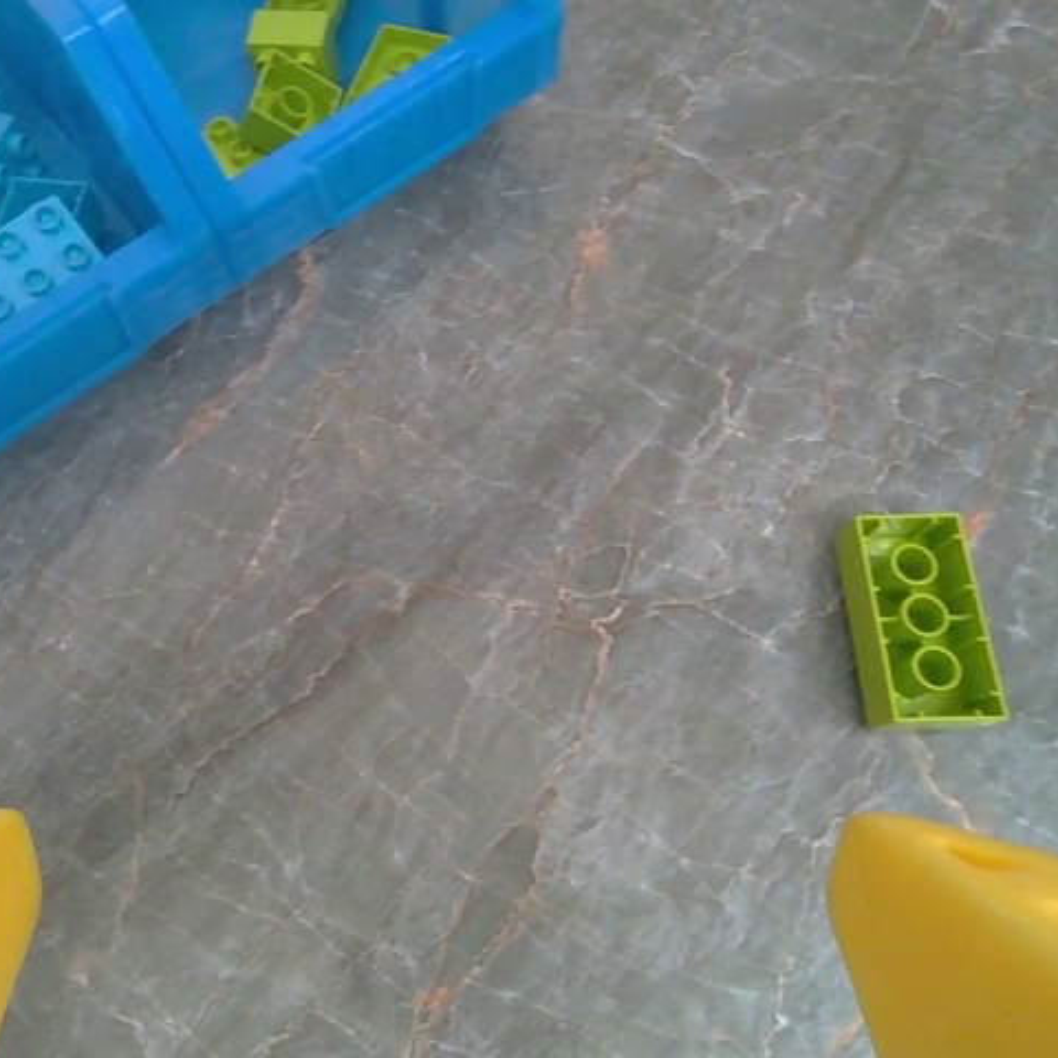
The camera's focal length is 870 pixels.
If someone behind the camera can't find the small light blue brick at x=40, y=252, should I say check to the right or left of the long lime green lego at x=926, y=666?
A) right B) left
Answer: B) left
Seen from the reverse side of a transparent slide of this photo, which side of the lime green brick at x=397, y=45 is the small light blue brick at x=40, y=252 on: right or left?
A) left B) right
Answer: B) right
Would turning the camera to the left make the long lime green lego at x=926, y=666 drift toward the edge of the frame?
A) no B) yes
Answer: B) yes
